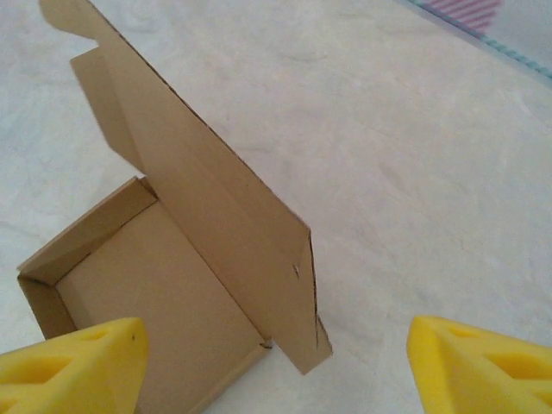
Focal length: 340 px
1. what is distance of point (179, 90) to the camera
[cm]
42.0cm
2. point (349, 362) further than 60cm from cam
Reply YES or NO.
NO
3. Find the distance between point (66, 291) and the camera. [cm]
34.1cm
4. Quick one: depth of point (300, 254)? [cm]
12.4cm
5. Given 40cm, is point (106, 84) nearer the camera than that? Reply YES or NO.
YES
